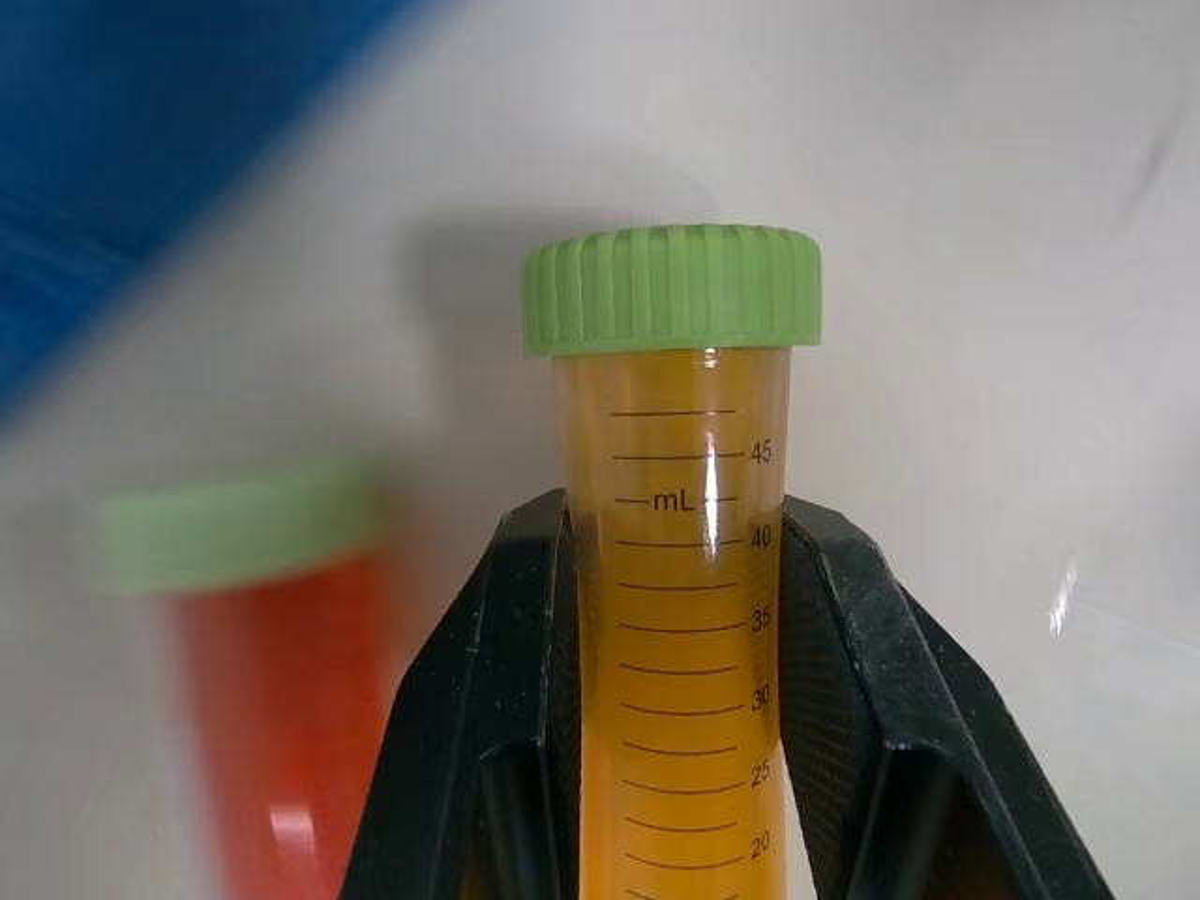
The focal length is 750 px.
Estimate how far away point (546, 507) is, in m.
0.092
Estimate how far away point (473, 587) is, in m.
0.074
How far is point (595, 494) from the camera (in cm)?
8.5
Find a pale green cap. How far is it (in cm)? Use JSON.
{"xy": [664, 285], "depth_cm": 7.5}
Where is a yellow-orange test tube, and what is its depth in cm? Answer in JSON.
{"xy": [672, 327], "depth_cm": 7.6}
